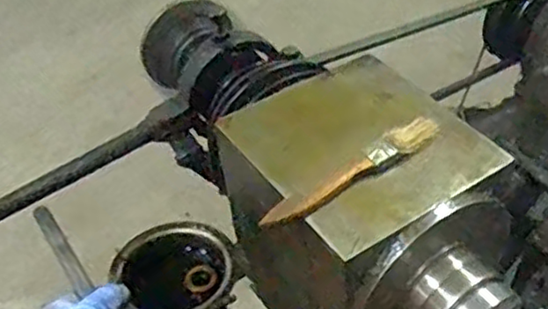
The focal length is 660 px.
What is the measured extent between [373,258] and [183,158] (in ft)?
0.876

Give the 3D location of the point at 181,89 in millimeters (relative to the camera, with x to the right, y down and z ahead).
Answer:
(-88, -63, 658)

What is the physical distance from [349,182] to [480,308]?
0.123m

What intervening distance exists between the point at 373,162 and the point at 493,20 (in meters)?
0.395

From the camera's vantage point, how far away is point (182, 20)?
703mm

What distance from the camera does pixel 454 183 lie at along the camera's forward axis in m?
0.452

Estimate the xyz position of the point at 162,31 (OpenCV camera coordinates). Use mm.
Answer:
(-116, -130, 721)

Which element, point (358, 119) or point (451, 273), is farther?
point (358, 119)

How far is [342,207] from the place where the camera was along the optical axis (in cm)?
44.7

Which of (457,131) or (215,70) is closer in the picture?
(457,131)

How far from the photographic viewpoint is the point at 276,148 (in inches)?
19.79

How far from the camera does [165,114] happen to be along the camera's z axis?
659mm

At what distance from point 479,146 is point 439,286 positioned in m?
0.109

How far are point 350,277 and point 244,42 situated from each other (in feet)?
0.999

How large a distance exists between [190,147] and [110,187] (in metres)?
1.241

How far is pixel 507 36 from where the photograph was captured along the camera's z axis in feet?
2.493

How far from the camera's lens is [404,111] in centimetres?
52.3

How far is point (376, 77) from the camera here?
21.58 inches

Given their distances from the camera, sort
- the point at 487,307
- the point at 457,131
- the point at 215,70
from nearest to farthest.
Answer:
1. the point at 487,307
2. the point at 457,131
3. the point at 215,70

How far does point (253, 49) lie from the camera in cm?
66.5

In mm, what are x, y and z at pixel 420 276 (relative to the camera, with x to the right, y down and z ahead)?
(102, 85, 451)

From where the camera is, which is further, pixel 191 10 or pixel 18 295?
pixel 18 295

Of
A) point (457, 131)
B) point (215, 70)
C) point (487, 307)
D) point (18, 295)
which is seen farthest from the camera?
point (18, 295)
